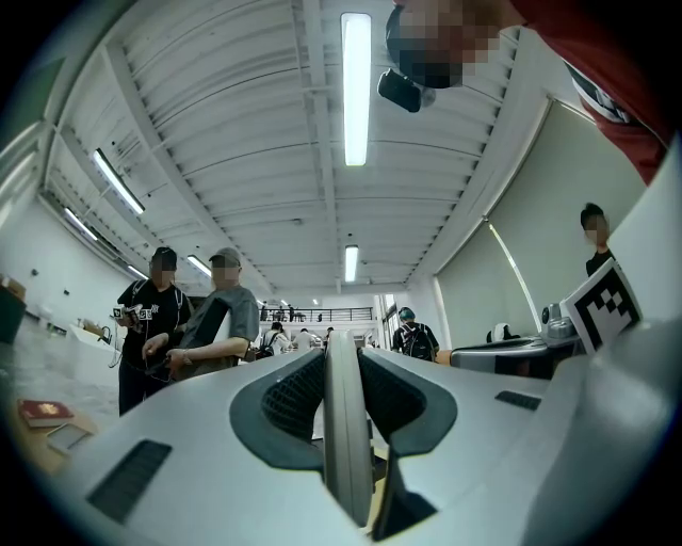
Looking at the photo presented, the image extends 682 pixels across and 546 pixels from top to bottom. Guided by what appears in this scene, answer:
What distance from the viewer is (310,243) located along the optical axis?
9.699 ft

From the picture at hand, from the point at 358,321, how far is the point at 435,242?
269.7 centimetres

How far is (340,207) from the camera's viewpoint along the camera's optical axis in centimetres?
227.0

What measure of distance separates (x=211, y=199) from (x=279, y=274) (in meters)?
2.363

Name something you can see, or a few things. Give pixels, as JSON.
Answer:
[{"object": "remote", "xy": [343, 428]}]

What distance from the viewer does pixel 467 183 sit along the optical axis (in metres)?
1.832

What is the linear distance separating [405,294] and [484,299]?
91.13 inches

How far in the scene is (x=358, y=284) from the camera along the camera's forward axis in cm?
445.9

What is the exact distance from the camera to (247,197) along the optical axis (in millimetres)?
1983

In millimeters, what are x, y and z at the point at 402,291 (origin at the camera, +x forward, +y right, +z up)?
(4343, 1749, -582)

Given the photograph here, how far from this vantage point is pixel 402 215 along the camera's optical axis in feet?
7.982

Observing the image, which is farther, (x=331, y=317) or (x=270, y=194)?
(x=331, y=317)

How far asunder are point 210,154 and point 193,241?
6.779ft

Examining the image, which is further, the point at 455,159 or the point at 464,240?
the point at 464,240

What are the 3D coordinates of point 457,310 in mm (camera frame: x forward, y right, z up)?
(2770, 2357, -800)

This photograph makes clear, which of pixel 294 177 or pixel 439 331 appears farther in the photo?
pixel 439 331

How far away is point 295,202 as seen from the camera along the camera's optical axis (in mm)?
2131

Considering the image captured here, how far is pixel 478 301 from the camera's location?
2.238m
